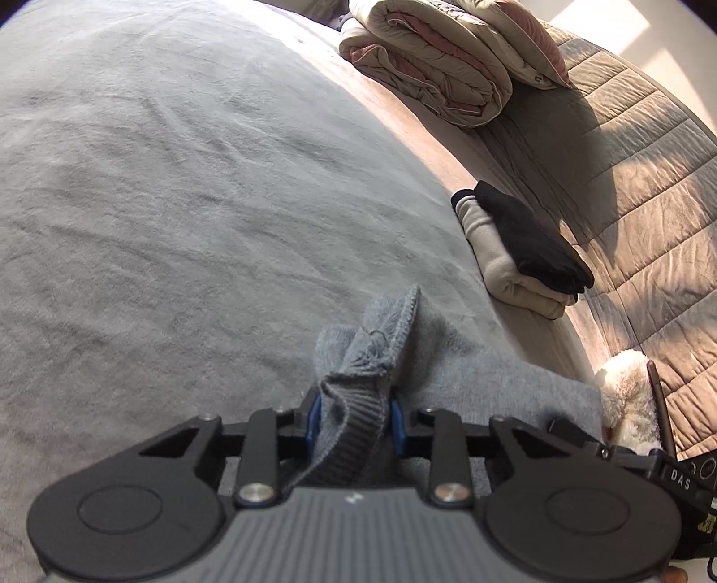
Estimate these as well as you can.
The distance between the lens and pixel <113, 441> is 11.0 cm.
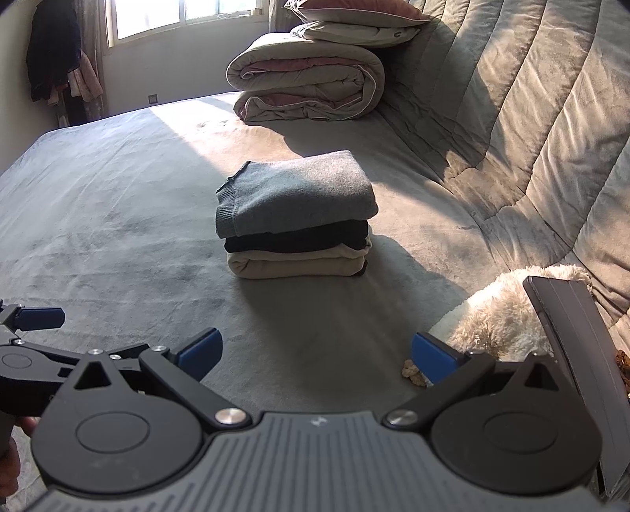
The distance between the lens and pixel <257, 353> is 31.7 cm.
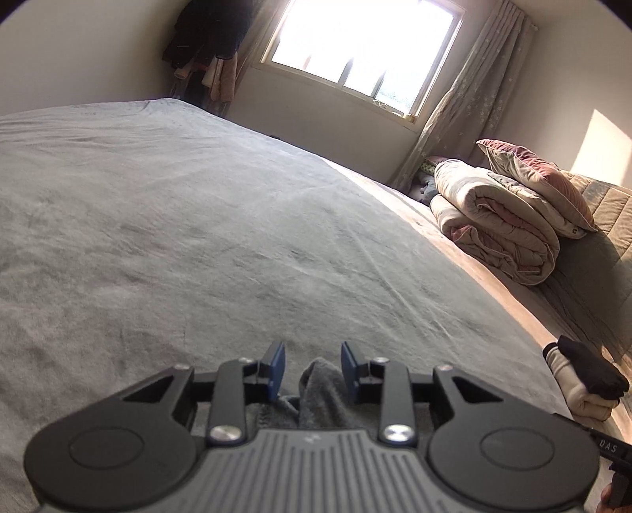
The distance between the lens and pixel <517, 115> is 164.7 cm.
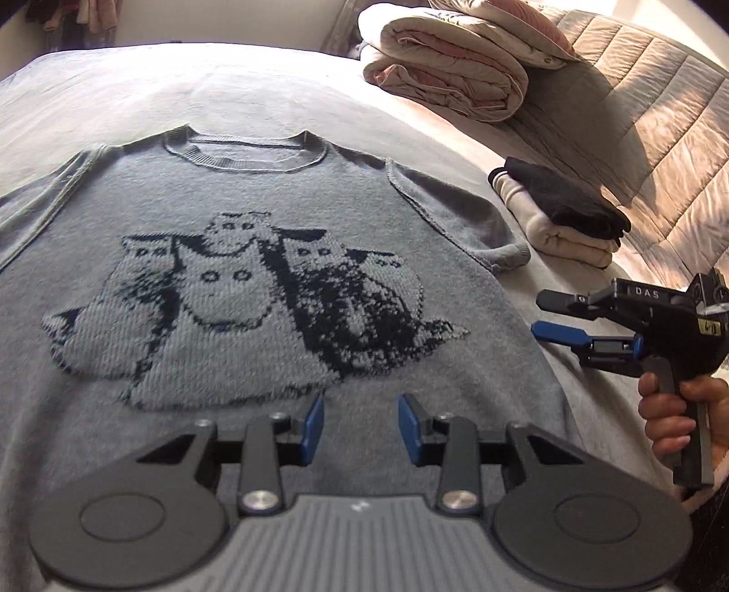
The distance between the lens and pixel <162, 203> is 23.8 cm.
